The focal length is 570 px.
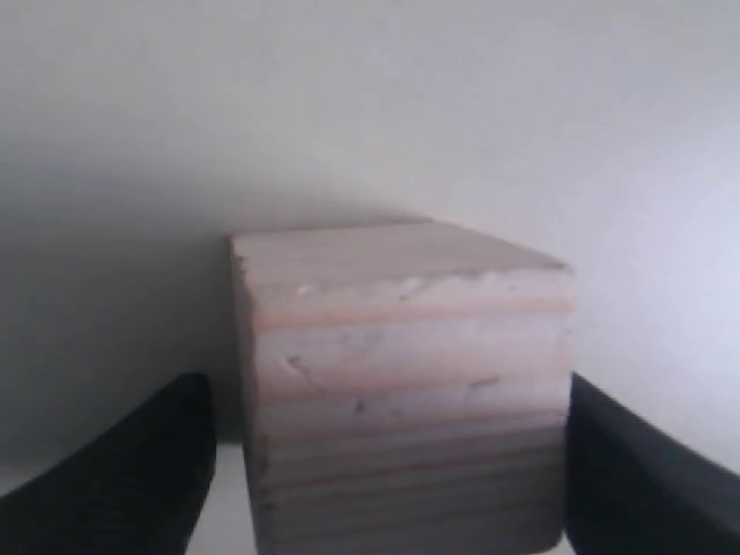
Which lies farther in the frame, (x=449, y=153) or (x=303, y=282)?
(x=449, y=153)

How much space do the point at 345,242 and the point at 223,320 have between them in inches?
1.36

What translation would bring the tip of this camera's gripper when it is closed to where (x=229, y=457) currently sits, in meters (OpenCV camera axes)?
(-0.033, 0.012, 0.010)

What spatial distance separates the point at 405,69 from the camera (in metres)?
0.13

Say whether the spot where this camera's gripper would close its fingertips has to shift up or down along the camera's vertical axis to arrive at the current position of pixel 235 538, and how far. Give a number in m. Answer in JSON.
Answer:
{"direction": "down", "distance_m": 0.032}

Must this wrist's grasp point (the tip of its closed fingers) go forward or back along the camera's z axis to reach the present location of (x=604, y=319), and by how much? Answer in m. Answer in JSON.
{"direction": "forward", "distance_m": 0.031}

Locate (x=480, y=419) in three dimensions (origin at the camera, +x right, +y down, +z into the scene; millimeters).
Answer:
(17, 24, 85)

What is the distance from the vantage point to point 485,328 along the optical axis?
0.273 ft

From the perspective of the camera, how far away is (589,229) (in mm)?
146

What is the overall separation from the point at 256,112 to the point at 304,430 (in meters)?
0.07

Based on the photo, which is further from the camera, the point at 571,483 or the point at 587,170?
the point at 587,170

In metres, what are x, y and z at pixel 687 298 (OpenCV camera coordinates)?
(0.088, 0.012, 0.158)

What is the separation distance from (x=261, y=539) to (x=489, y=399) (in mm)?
39

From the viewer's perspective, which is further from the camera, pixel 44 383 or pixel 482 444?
pixel 44 383

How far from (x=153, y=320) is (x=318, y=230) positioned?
0.04 m

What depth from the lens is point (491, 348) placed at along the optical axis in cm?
8.4

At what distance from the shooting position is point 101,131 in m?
0.11

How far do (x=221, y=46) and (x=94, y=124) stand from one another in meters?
0.03

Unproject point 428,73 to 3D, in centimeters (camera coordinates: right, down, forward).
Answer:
(1.4, -4.1, 12.8)

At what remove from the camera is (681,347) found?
0.525ft

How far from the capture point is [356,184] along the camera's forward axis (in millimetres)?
128

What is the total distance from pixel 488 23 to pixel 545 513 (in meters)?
0.10

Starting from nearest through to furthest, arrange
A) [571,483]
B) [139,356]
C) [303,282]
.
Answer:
[303,282], [571,483], [139,356]

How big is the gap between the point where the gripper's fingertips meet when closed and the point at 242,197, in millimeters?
54

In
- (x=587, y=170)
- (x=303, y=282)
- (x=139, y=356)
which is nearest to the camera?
(x=303, y=282)

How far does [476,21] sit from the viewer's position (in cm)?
13.0

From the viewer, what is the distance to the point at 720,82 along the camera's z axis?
0.15 m
